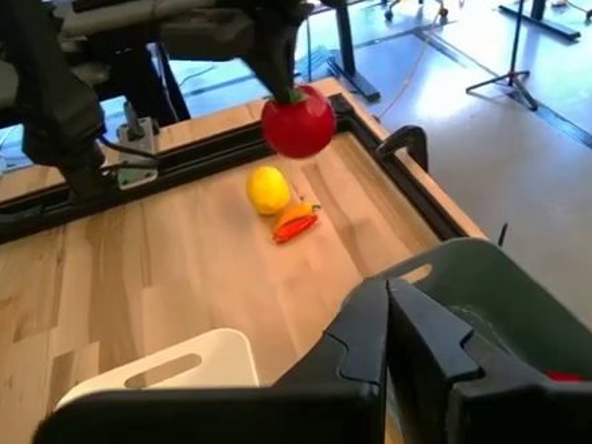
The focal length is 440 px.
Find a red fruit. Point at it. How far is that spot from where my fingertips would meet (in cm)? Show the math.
Where the fingertips would meet: pixel (391, 295), depth ≈ 10.9 cm
Red fruit: pixel (298, 124), depth ≈ 38.4 cm
Ahead = object depth − fingertip depth = 38.4 − 10.9 = 27.5 cm
Right of the fingertips ≈ -5.6 cm
Down from the fingertips ≈ -10.4 cm
Distance = √(ahead² + right² + down²) = √(27.5² + (-5.6)² + (-10.4)²) = 29.9 cm
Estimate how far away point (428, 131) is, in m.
2.269
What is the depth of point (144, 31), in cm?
78.2
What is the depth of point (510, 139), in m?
2.131
